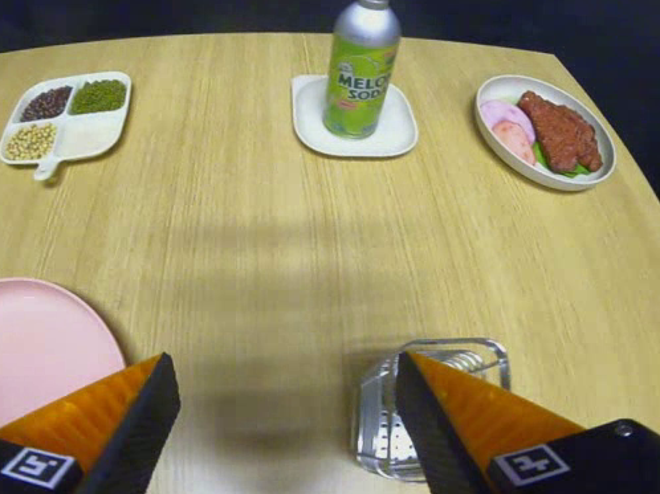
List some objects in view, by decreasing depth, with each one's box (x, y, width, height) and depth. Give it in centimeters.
1. white bowl: [472, 75, 146, 117]; 50.4 cm
2. white divided dish: [290, 74, 129, 84]; 45.3 cm
3. brown meat: [517, 90, 85, 82]; 42.7 cm

